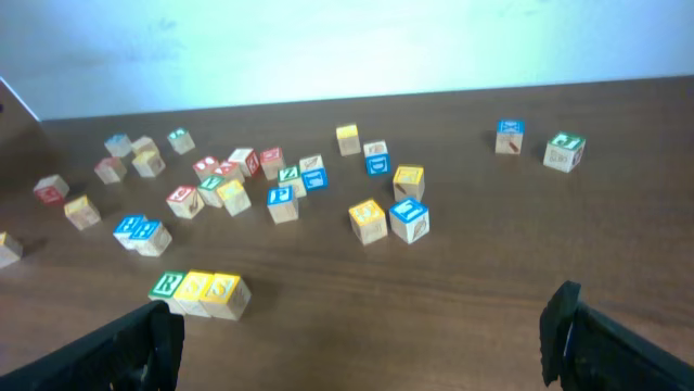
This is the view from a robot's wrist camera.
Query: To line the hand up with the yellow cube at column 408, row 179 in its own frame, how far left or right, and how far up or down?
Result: In gripper coordinates, pointing the fingers straight at the yellow cube at column 408, row 179 calls for a shift of 2.8 inches to the right and 3.2 inches down.
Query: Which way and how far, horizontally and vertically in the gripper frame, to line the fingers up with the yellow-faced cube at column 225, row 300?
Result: It's 4.4 inches to the left and 6.0 inches down in the gripper's frame.
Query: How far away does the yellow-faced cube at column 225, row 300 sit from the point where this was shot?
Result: 12.8 inches, roughly.
